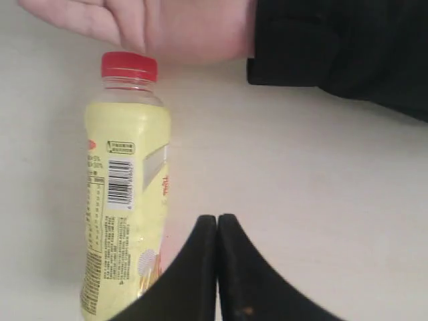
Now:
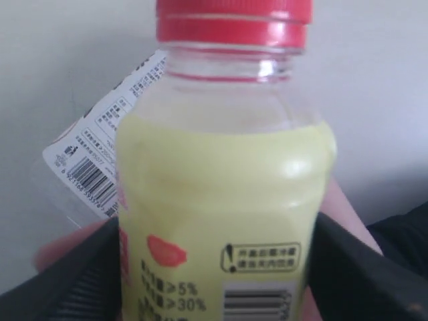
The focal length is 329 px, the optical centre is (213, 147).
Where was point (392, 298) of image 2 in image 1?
on the gripper
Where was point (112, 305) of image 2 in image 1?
on the gripper
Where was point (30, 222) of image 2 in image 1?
[32, 20]
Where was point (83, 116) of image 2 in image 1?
out of view
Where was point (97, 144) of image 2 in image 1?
out of view
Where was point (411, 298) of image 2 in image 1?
on the gripper
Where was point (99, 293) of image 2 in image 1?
on the gripper
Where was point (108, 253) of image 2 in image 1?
on the gripper
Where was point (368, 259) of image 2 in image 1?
on the gripper
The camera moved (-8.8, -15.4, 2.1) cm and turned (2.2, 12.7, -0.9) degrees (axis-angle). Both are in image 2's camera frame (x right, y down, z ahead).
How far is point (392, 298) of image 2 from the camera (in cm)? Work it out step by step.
Match in image 1: it moves with the camera, so can't triangulate
Depth by eye ≈ 6.7 cm
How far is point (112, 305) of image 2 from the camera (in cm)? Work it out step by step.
Match in image 1: it moves with the camera, so can't triangulate
Depth by eye ≈ 10.2 cm
